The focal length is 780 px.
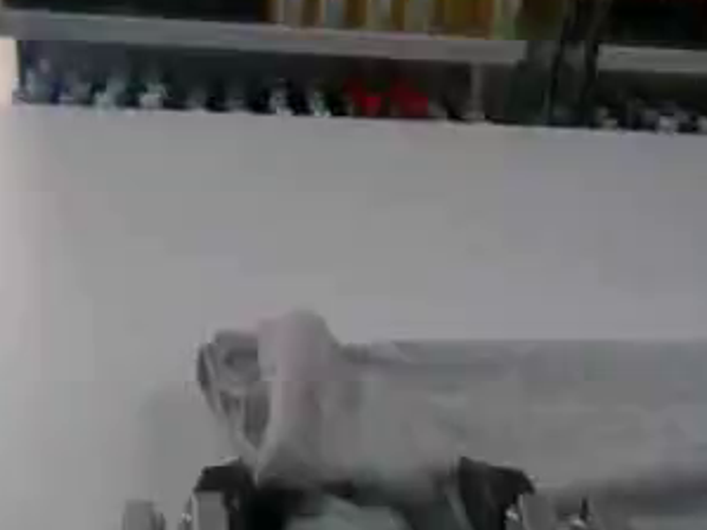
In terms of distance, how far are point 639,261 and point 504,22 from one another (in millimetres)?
1027

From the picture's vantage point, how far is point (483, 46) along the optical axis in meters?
1.336

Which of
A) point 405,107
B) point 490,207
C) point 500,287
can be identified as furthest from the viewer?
point 405,107

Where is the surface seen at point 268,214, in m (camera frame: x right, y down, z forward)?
(-0.046, -0.027, 0.417)

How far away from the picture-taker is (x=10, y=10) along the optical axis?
121.9 cm

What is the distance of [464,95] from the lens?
1583 millimetres

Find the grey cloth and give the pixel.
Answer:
(294, 396)

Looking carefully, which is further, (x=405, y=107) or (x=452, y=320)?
(x=405, y=107)

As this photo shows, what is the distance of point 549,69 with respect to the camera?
1292 mm

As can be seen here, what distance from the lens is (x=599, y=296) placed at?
14.62 inches

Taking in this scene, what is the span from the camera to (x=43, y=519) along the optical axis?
0.212 metres

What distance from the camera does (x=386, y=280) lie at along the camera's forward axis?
0.364m

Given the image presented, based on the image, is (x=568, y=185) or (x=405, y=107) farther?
(x=405, y=107)

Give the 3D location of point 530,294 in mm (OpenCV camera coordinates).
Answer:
(82, 14, 367)

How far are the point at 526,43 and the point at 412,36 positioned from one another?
197 millimetres

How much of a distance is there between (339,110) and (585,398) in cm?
120.9

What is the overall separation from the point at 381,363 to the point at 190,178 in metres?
0.230

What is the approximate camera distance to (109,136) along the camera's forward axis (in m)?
0.505
